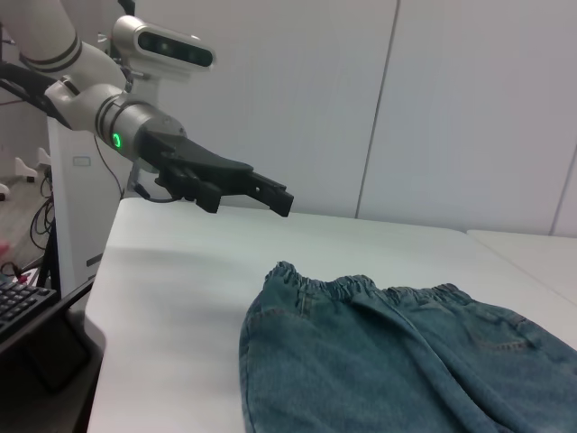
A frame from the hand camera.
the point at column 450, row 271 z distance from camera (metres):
0.761
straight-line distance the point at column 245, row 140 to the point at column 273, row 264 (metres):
0.293
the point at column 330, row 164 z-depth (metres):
0.937
